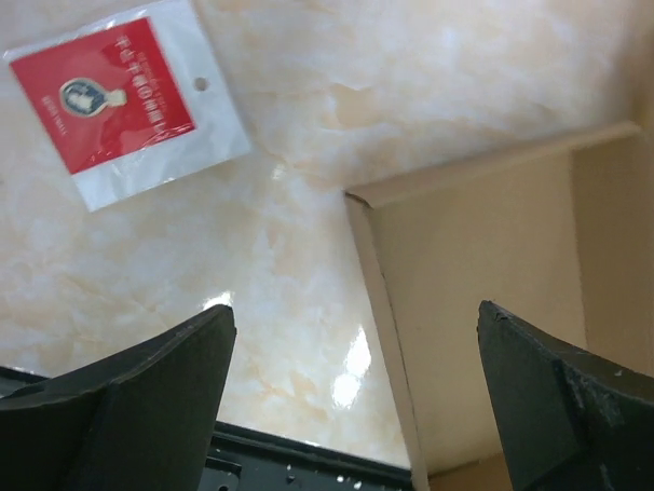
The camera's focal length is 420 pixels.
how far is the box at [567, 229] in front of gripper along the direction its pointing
16 centimetres
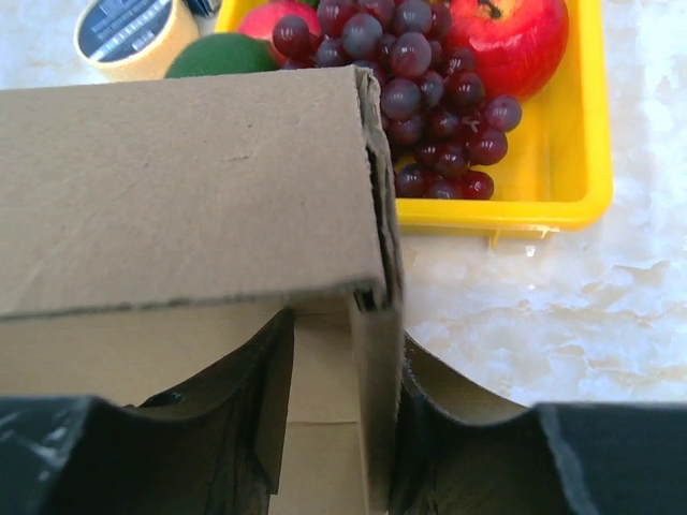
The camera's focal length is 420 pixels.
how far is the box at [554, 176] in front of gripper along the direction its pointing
13 centimetres
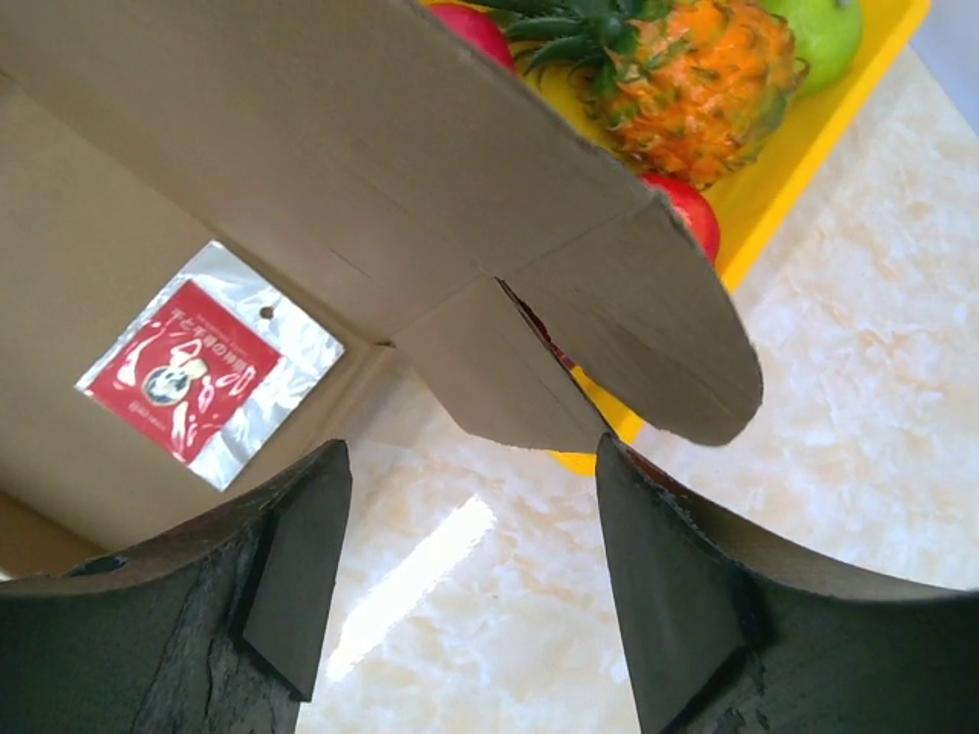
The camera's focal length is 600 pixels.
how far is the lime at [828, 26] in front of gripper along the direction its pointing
29 centimetres
